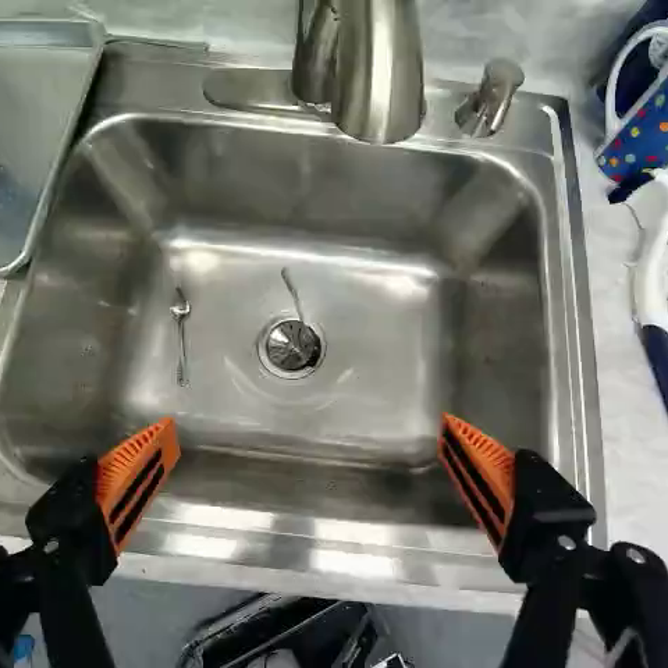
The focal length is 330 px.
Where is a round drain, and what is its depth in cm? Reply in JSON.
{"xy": [290, 344], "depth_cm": 54.7}
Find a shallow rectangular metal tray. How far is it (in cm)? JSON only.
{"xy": [11, 77], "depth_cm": 38.5}
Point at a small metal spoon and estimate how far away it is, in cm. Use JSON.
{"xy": [178, 309], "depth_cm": 53.9}
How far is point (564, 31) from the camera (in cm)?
35.6
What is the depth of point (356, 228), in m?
0.52
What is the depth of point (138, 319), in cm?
52.1
